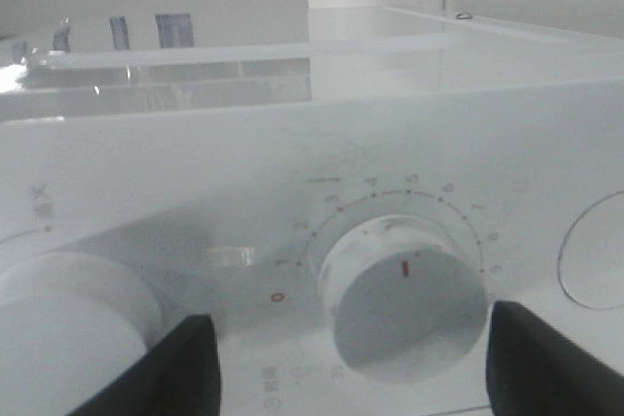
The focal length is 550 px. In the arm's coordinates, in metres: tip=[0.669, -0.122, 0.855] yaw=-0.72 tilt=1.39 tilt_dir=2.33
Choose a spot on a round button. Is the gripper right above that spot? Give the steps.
Round button: pixel (620, 249)
Spot straight below the gripper: (340, 348)
Offset right in the image ≈ -0.013 m, ignoring height (the point only appears right of the landing spot because of the viewpoint)
Offset up in the image ≈ 0.012 m
Image right, in the arm's axes = (cos(yaw), sin(yaw)) = (cos(-0.72), sin(-0.72)) = (0.752, -0.659)
Image up, in the arm's axes = (-sin(yaw), cos(yaw)) = (0.659, 0.752)
Move = offset right × image right + offset up × image up = -0.013 × (0.752, -0.659) + 0.012 × (0.659, 0.752) = (-0.002, 0.018) m
New position = tip + move = (0.669, -0.122) + (-0.002, 0.018) = (0.667, -0.104) m
Distance to move = √((-0.002)² + 0.018²) = 0.018 m
Lined up (within 0.02 m)? 0.018 < 0.02, so yes
